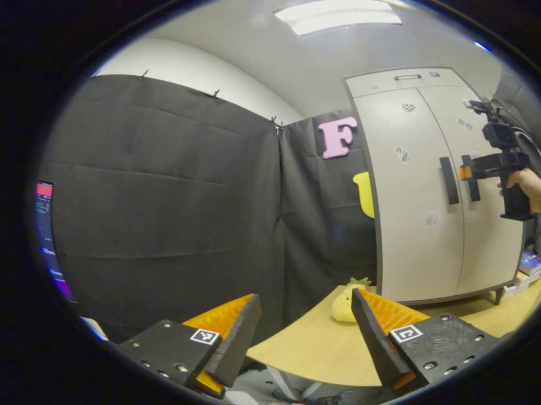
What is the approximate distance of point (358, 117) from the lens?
1.757 feet

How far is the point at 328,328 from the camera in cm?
51.5

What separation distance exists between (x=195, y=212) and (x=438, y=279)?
1080 mm

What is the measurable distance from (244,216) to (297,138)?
871mm

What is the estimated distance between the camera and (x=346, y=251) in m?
1.07

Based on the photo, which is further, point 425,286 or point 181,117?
point 181,117

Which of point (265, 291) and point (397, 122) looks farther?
point (265, 291)

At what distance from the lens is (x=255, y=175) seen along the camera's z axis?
1.27 m

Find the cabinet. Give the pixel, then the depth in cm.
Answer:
[416,224], 38.4 cm

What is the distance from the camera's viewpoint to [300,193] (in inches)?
51.51

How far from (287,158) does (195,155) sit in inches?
29.22

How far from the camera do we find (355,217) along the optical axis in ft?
3.49

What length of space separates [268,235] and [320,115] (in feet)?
4.03

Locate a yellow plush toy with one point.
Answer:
[345,306]

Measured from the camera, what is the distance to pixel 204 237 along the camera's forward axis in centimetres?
90.7

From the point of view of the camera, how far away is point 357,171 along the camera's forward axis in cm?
109.3

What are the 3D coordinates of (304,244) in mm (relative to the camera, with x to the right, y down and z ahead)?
(237, 352, 1257)

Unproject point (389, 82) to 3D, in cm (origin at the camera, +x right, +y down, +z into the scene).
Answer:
(43.8, -56.1, 44.3)

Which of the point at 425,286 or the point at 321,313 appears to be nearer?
the point at 425,286

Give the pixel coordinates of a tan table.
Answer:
(315, 349)
